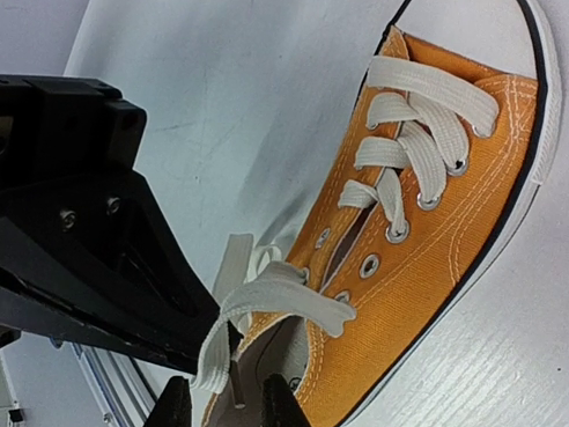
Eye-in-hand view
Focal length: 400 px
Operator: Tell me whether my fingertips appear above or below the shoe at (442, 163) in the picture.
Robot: below
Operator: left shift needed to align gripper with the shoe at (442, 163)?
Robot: nope
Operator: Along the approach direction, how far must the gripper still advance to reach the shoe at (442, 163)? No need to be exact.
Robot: 54 mm
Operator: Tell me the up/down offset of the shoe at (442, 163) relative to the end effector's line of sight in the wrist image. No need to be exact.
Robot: 40 mm up
